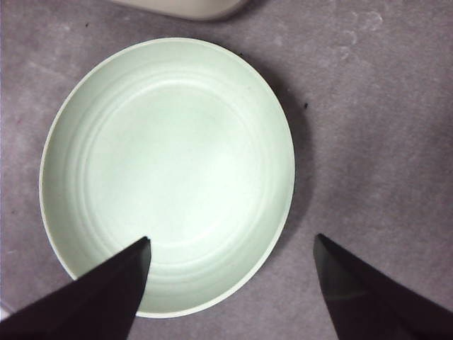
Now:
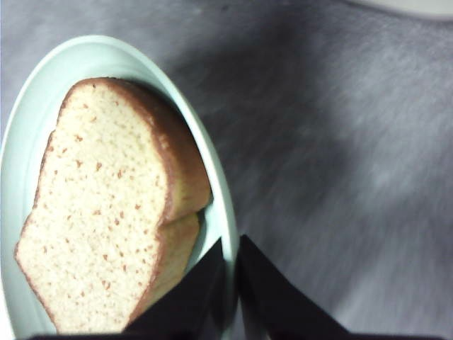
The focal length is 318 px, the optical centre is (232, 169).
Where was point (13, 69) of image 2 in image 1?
out of view
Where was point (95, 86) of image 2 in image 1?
out of view
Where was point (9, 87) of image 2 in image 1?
out of view
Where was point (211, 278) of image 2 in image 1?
on the gripper
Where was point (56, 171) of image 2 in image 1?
out of view
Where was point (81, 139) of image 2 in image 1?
out of view
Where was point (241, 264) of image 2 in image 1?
on the gripper
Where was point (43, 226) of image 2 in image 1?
out of view
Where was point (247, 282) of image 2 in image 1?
on the gripper
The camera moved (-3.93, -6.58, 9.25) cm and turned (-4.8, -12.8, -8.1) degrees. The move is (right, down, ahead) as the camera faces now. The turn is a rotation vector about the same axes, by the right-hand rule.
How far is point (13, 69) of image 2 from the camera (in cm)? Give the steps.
Same point in image 1: out of view, so can't triangulate
Estimated depth ≈ 31.5 cm
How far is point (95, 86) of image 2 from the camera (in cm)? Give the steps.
Same point in image 1: out of view, so can't triangulate
Estimated depth ≈ 15.2 cm
